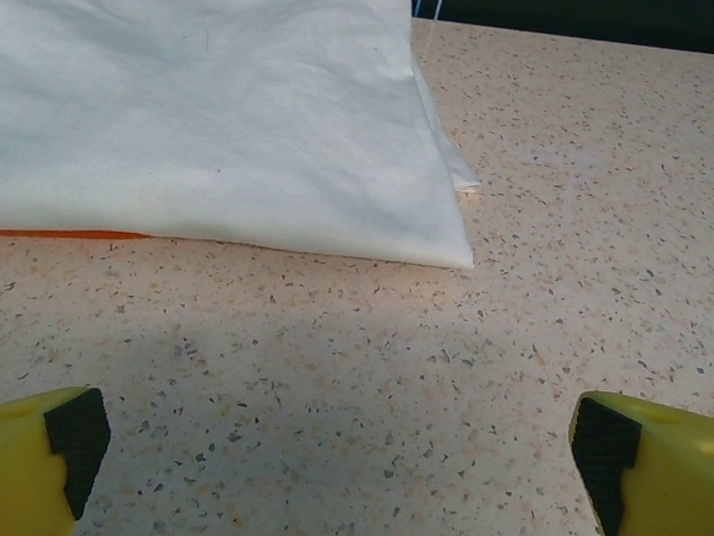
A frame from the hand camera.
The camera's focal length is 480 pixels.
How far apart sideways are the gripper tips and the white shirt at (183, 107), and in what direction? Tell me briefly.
Approximately 7.0 centimetres to the left.
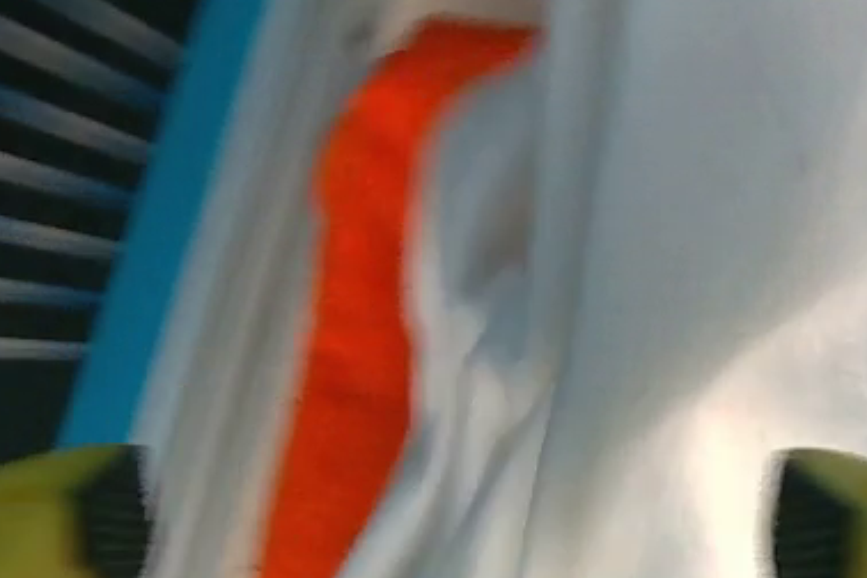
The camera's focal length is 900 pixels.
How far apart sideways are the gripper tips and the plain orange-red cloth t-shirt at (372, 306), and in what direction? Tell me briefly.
Approximately 2.2 centimetres to the left.
